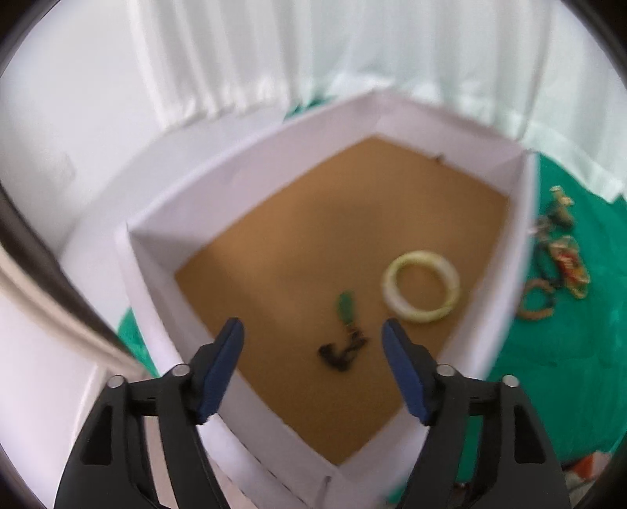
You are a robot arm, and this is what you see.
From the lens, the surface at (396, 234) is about 276 mm away.
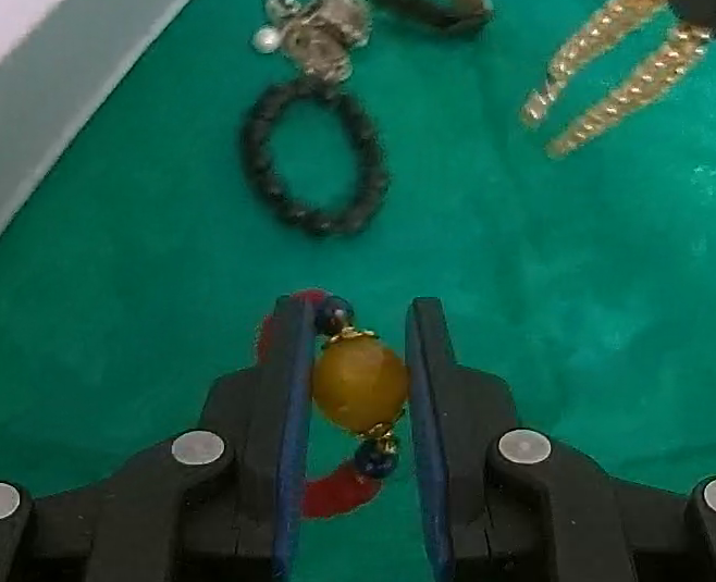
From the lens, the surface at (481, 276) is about 302 mm away.
